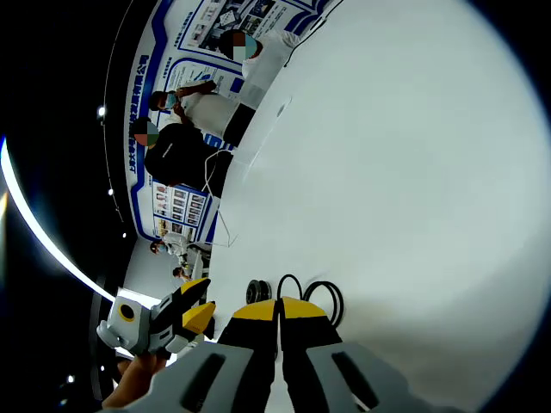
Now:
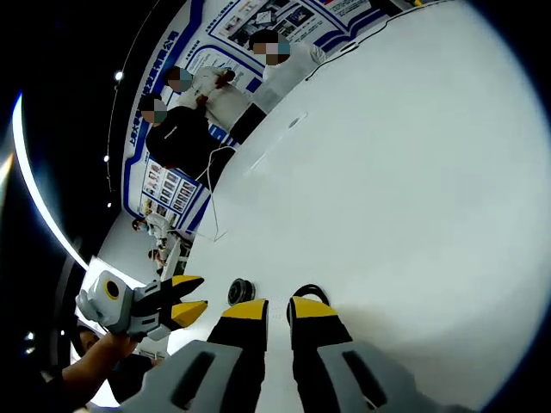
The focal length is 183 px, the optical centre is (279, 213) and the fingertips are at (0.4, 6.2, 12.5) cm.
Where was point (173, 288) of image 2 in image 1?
[182, 296]
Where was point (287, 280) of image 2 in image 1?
[299, 276]
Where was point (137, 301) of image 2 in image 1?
[154, 319]
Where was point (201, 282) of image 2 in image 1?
[208, 284]
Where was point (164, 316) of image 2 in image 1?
[176, 326]
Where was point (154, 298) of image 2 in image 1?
[168, 312]
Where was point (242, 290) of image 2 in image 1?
[257, 291]
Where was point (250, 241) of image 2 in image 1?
[259, 240]
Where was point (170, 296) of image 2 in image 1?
[182, 305]
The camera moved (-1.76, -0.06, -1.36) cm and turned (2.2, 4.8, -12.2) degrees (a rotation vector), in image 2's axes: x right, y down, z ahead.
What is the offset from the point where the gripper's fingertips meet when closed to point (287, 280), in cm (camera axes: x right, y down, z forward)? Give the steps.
Same point in image 1: (299, 276)
Lens distortion: small
Without the rotation = (299, 276) rotated by (-2.2, -4.8, 12.2) degrees = (269, 285)
Shift in x = 269 − 287 = -18 px
Pixels from centre = 269 − 279 = -10 px
Depth = (focal length × move right − pixels from centre × move ahead) / shift = (183 × (-1.76) − (-10) × (-1.36)) / (-18) = (-322.08 − 13.6) / (-18) = -335.68 / (-18) = 18.6 cm
Right of the camera ≈ 1.0 cm
Down from the camera ≈ 7.2 cm
Offset = (right, down, depth) − fingertips = (1.0, 7.2, 18.6) − (0.4, 6.2, 12.5) = (0.6, 1.0, 6.1) cm
Between the fingers? no
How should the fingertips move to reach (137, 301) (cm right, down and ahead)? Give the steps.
Same point in image 1: (154, 319)
Lens distortion: too large to triangulate
Estimated depth ≈ 17.7 cm
Right of the camera ≈ -20.1 cm
Down from the camera ≈ 12.5 cm
Offset = (right, down, depth) − fingertips = (-20.1, 12.5, 17.7) − (0.4, 6.2, 12.5) = (-20.5, 6.3, 5.2) cm
Between the fingers? no
